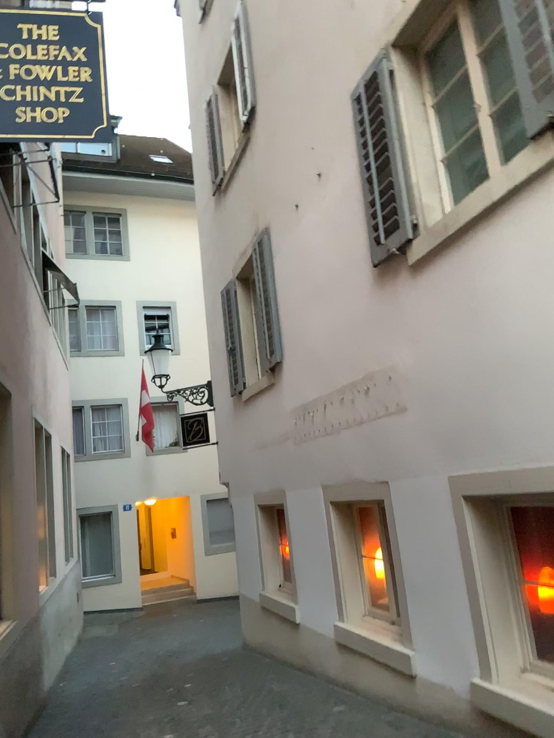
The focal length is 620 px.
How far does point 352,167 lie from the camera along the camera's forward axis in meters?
4.69

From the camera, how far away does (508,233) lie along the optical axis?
10.4ft

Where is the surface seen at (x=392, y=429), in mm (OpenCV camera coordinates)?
(836, 491, 4414)

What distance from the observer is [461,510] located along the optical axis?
3617mm

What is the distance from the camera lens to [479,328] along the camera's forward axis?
341cm

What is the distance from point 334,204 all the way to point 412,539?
2.64 meters

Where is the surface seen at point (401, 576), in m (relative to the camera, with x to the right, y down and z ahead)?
(0.90, 1.54, 4.41)

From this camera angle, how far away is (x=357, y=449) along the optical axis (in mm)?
4891

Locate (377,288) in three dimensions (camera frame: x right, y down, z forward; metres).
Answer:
(0.74, -0.53, 4.48)

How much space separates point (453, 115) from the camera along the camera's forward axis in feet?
13.0

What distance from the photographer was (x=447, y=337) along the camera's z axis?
12.1 feet

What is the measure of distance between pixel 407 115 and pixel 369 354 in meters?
1.68

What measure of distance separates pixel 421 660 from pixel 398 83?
3883mm

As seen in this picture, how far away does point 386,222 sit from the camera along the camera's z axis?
4.23 metres

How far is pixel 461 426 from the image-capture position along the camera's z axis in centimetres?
363

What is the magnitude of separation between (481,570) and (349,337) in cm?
201

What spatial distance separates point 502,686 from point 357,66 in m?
4.21
